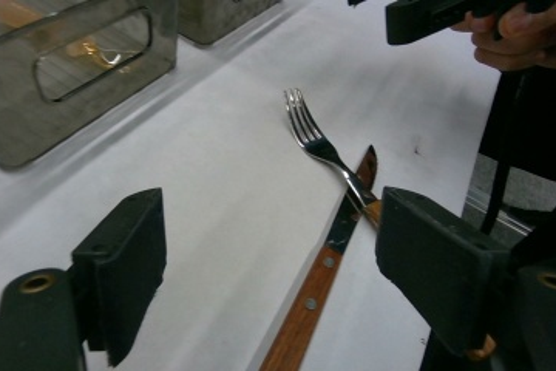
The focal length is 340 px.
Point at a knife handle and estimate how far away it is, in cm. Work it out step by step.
Position in the image: (289, 345)
Endpoints: (291, 307), (317, 319)
Apparent span = √((317 − 291)² + (319 − 307)²) = 29 px
True span ≈ 1.4 cm
Depth = focal length × true span ÷ apparent span = 340 × 1.4 ÷ 29 = 16.4 cm
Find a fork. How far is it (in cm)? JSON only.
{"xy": [312, 141], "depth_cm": 24.9}
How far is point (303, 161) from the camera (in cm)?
23.9
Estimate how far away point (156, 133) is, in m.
0.229
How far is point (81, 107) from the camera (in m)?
0.206
